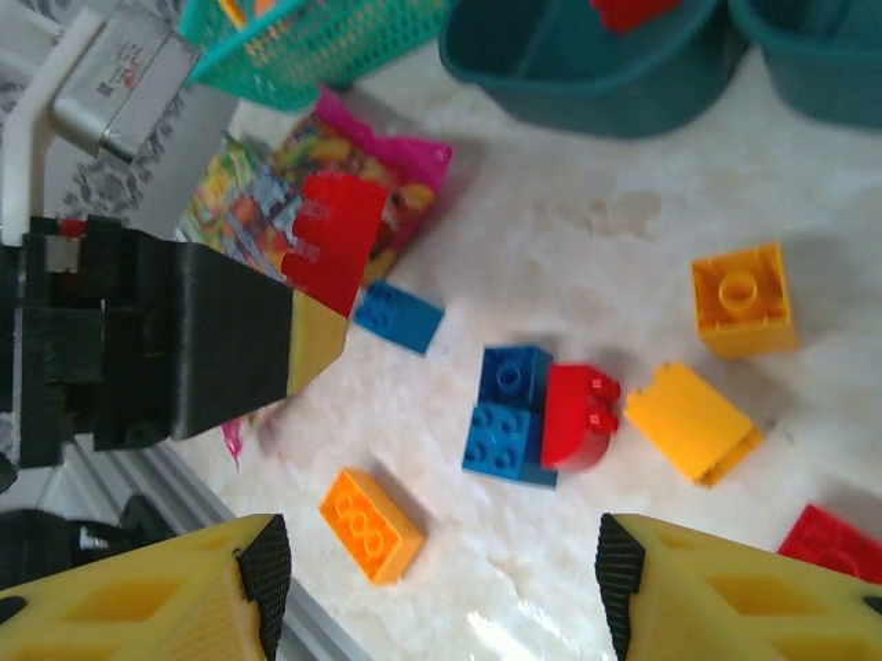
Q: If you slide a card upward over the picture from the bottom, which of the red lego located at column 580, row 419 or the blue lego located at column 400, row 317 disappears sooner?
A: the red lego
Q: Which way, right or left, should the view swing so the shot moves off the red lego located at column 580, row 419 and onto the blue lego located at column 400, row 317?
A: left
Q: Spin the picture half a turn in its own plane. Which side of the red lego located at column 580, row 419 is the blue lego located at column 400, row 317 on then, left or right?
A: right
